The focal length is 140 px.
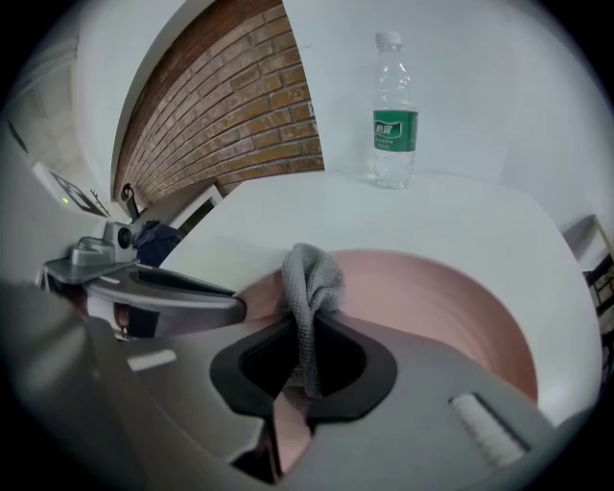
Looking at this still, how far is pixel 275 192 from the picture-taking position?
29.9 cm

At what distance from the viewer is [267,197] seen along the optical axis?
0.958 feet

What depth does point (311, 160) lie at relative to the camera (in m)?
0.48

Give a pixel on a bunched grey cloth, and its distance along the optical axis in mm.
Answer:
[312, 270], 106 mm

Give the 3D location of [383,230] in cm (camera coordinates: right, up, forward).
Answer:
(9.0, 1.7, 16.3)

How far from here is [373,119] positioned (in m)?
0.16

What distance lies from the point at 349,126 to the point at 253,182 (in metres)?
0.28

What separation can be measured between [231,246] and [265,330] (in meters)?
0.17

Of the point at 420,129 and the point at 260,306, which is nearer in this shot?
the point at 260,306

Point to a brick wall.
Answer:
(222, 115)

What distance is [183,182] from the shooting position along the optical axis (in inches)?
30.40

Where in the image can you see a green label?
[393,115]

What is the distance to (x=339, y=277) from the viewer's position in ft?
0.36

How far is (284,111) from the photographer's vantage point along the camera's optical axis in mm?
371

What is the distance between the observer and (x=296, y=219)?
216 mm

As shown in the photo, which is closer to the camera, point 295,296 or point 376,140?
point 295,296

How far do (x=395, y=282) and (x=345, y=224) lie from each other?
3.89 inches

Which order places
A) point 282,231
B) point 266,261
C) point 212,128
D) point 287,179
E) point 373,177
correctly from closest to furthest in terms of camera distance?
point 266,261, point 282,231, point 373,177, point 287,179, point 212,128

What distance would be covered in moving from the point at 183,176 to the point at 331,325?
46.08 inches

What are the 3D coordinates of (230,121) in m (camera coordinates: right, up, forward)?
(-0.302, 0.482, 0.424)
